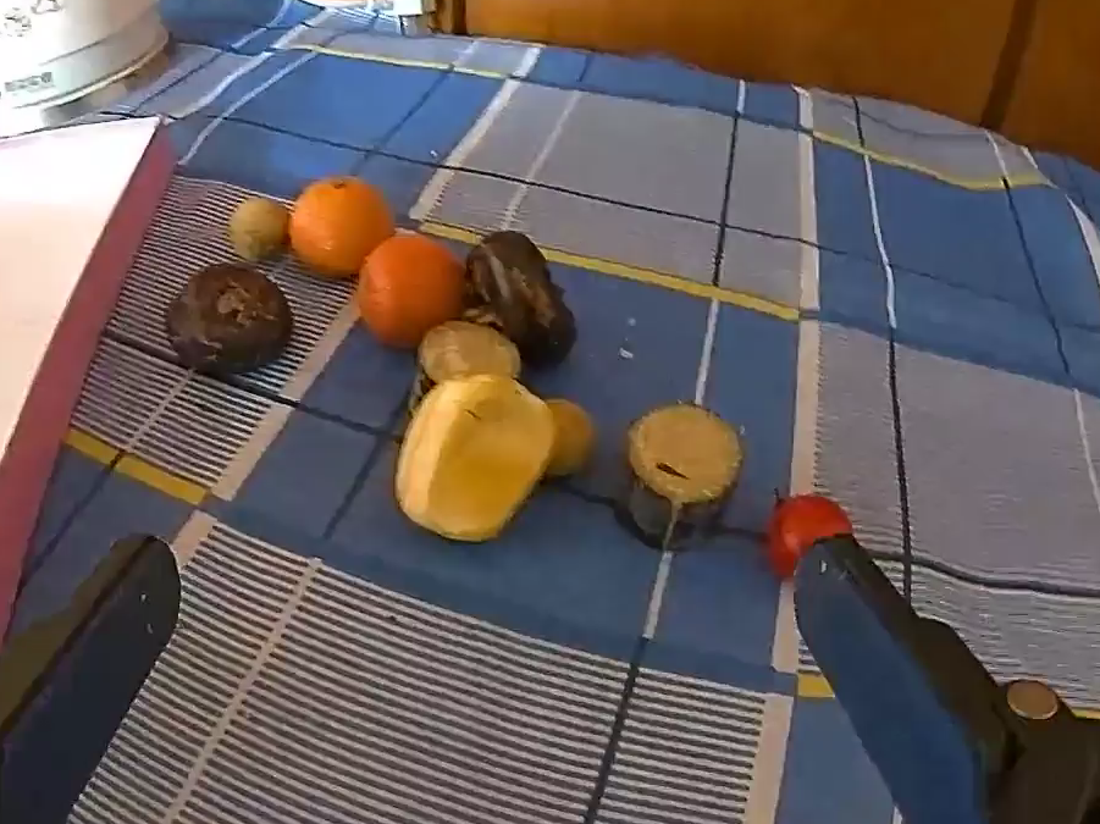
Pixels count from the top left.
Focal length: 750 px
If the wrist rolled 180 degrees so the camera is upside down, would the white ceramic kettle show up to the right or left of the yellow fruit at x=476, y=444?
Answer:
right
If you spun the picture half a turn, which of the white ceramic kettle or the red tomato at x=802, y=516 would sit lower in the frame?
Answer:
the white ceramic kettle
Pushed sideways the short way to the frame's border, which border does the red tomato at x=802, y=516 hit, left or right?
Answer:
right
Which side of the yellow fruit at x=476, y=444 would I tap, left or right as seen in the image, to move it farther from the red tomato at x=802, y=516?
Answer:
right
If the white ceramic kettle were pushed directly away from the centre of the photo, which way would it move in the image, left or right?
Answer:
left
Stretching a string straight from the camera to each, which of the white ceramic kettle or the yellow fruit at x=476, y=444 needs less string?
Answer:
the yellow fruit
